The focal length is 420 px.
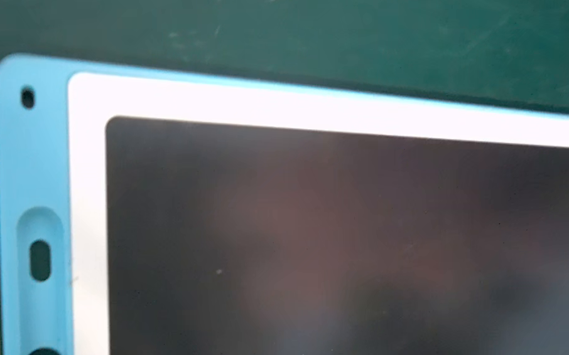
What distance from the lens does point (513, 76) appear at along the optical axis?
0.596 ft

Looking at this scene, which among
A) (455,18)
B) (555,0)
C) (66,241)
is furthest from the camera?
(555,0)

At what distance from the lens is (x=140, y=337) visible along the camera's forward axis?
3.90 inches

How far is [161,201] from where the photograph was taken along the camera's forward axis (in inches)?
4.12

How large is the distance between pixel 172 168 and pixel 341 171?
54 millimetres

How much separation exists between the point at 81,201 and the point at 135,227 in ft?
0.049

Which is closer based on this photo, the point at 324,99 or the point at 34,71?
the point at 34,71

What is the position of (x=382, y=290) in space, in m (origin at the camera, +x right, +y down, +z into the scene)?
(0.029, 0.034, 0.143)

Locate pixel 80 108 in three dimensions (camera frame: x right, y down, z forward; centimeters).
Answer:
(-4.9, -1.6, 9.4)

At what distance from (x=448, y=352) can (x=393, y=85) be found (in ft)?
0.280

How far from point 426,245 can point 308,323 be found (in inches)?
1.95

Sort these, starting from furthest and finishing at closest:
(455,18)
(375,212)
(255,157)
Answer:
(455,18) > (375,212) > (255,157)

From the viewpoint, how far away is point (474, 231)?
0.545 feet

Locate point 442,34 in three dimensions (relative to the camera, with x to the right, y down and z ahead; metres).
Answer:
(0.048, -0.043, 0.164)

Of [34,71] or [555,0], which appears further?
[555,0]

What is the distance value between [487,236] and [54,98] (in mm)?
148

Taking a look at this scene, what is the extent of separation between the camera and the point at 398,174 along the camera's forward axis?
148mm

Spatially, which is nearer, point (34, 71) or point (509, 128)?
point (34, 71)

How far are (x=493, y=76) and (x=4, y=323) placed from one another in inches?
6.83

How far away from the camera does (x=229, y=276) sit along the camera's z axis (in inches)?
4.49

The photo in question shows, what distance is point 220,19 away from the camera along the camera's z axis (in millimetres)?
119

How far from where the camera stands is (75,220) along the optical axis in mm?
91

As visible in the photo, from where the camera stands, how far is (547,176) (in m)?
0.186
